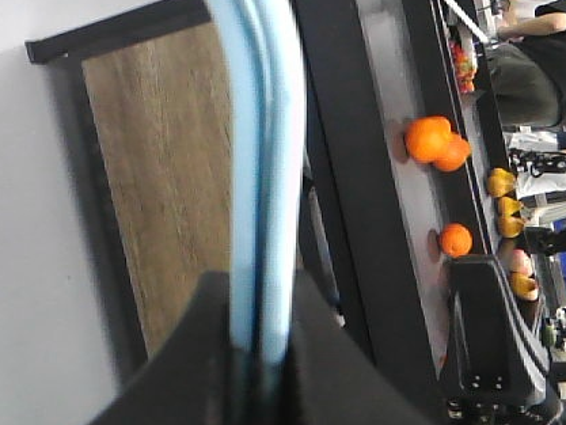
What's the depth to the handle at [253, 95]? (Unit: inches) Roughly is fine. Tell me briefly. 3 inches.
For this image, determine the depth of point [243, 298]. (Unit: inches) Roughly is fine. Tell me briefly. I'd say 3 inches.
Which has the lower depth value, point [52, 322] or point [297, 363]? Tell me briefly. That would be point [297, 363].
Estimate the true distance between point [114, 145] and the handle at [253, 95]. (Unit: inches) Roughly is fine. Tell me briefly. Roughly 52 inches in a straight line.
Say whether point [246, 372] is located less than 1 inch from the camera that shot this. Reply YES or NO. NO
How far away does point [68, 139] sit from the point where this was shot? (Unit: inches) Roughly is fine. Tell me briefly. I'd say 55 inches.
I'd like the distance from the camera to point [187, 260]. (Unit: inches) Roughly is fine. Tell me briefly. Maybe 51 inches.
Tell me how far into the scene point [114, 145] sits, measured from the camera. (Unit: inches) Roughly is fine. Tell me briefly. About 53 inches.
